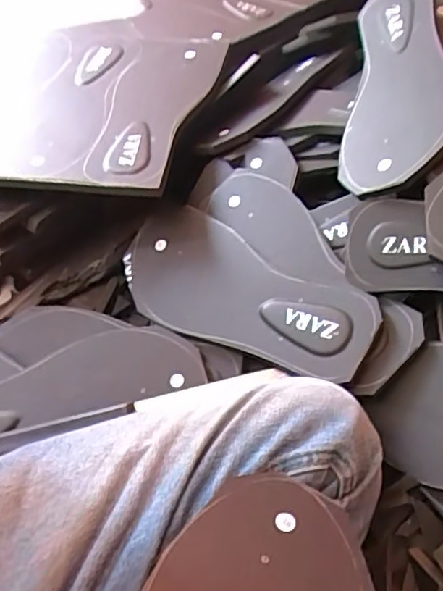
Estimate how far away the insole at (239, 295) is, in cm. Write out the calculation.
Edges: (131, 243), (363, 360)
Physical size: about 22.1 cm
Size in the image = sqrt((363 - 131)^2 + (360 - 243)^2) = 260 px
Focal length: about 580 px
Depth = focal length * physical size / size in the image = 580 * 22.1 / 260 = 49.3 cm
